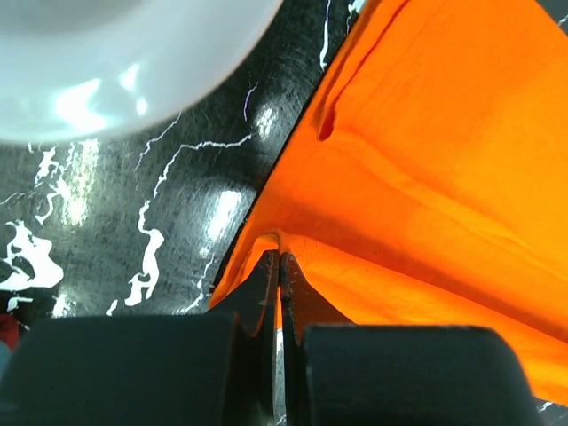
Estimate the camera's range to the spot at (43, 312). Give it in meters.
~0.186 metres
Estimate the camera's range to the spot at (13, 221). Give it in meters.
~0.160 metres
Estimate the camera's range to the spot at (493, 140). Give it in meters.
~0.186 metres
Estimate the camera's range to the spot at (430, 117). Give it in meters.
~0.172 metres
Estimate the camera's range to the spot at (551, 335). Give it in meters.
~0.274 metres
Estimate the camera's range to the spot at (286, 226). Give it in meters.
~0.187 metres
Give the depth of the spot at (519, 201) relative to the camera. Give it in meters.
~0.211 metres
